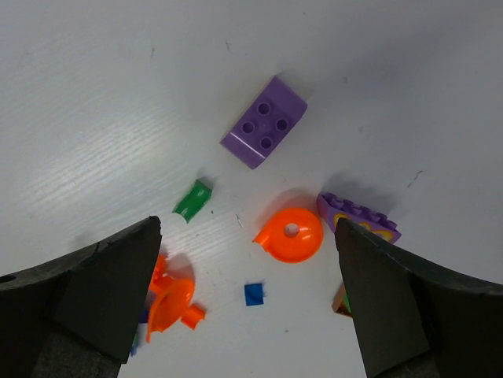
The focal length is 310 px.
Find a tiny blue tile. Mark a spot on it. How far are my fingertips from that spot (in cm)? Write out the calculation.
Where the fingertips would meet: pixel (246, 225), depth ≈ 14.9 cm
Tiny blue tile: pixel (252, 294), depth ≈ 27.1 cm
Forward = object depth - fingertip depth = 27.1 - 14.9 = 12.2 cm
Right of the fingertips ≈ 0.1 cm
Down from the fingertips ≈ 7.6 cm
Total distance = √(forward² + right² + down²) = √(12.2² + 0.1² + 7.6²) = 14.4 cm
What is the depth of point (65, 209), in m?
0.245
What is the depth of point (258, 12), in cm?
21.5
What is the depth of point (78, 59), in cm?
21.6
